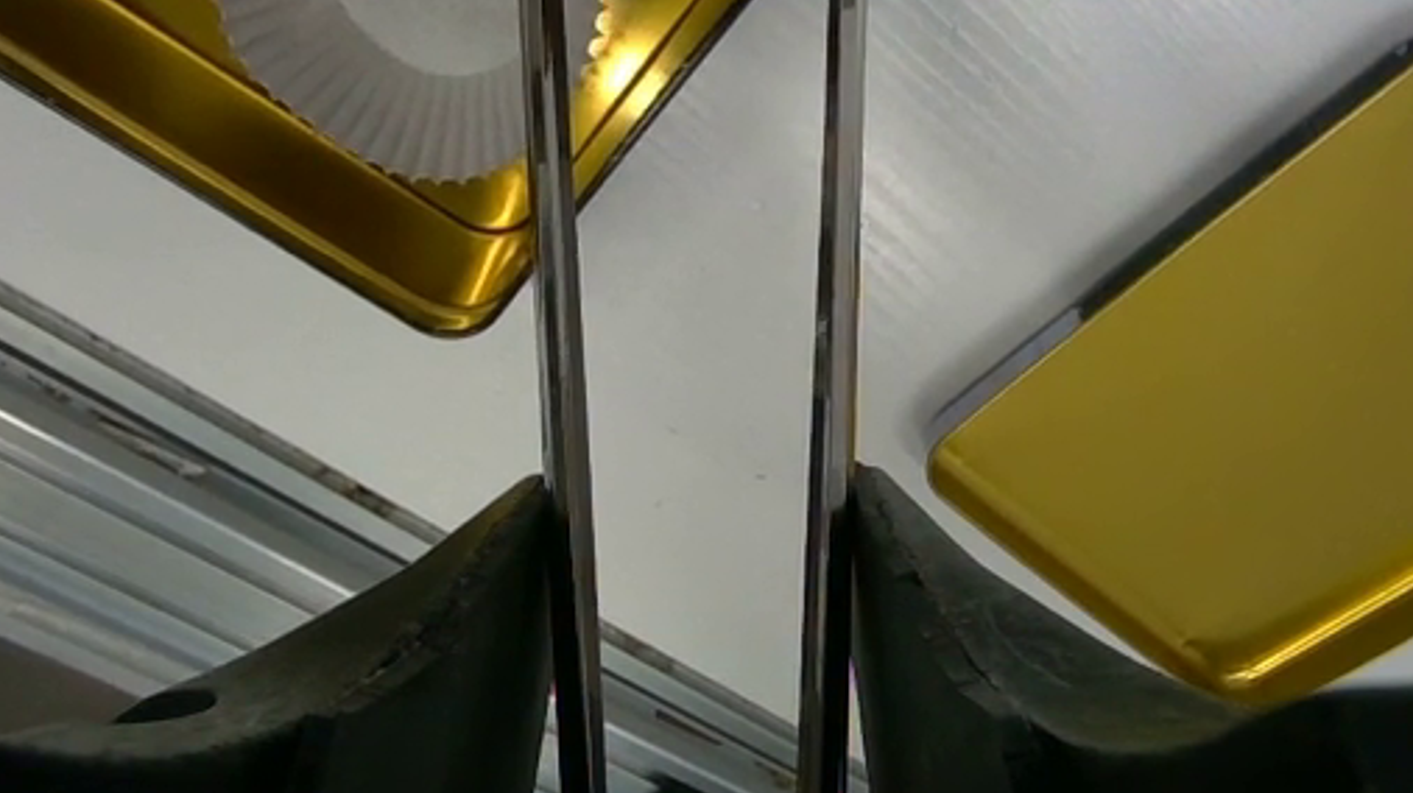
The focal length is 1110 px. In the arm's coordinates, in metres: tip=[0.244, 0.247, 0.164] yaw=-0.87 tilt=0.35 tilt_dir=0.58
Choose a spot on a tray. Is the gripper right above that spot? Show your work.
Tray: at (1341, 406)
Going straight down, the gripper lands at: (696, 142)
Error right in the picture ≈ 0.182 m
Error up in the picture ≈ -0.082 m
Picture right, in the arm's axes = (cos(yaw), sin(yaw)) = (cos(-0.87), sin(-0.87)) = (0.645, -0.764)
Picture up, in the arm's axes = (-sin(yaw), cos(yaw)) = (0.764, 0.645)
Move = error right × picture right + error up × picture up = 0.182 × (0.645, -0.764) + (-0.082) × (0.764, 0.645) = (0.055, -0.192) m
Goal = tip + move = (0.244, 0.247) + (0.055, -0.192) = (0.299, 0.055) m
Length of the move = √(0.055² + (-0.192)²) = 0.200 m
Lined up (within 0.02 m)? 0.200 ≥ 0.02, so no
